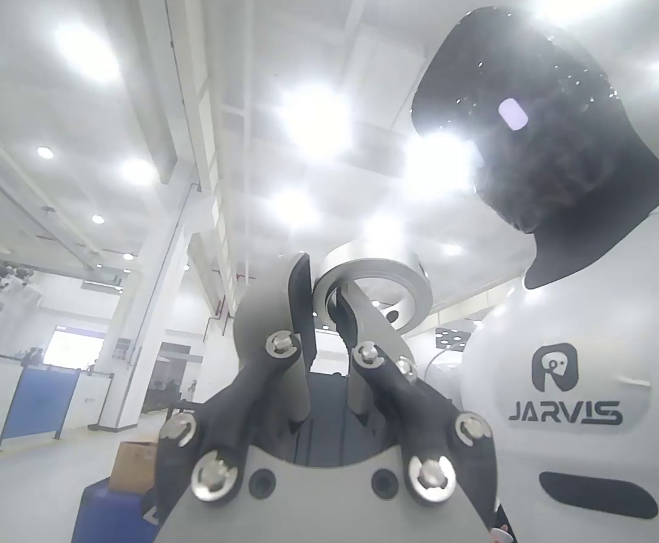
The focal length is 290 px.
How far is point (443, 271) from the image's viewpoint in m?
6.57

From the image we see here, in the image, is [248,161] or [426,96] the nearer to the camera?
[426,96]

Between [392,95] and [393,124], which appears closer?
[392,95]

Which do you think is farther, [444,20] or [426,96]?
[444,20]

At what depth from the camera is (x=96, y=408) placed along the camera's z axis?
4.62m

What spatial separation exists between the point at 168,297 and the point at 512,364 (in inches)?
232.34

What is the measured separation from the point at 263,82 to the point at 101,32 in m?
1.90

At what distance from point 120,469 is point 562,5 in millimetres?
4633

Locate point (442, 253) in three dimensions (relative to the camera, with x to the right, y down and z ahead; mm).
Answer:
(2410, -388, 6203)

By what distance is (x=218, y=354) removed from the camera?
6.67 m

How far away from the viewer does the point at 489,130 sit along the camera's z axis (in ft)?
0.94

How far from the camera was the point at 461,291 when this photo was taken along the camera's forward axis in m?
7.09

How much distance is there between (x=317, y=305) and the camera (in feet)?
0.43

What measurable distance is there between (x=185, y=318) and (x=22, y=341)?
9.774ft

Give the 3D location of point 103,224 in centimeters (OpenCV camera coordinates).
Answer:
(-442.2, -93.1, 552.0)

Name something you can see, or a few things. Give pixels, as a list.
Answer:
- metal ring [409, 273]

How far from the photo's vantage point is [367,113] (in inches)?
158.38

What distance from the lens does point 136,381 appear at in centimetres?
471.4
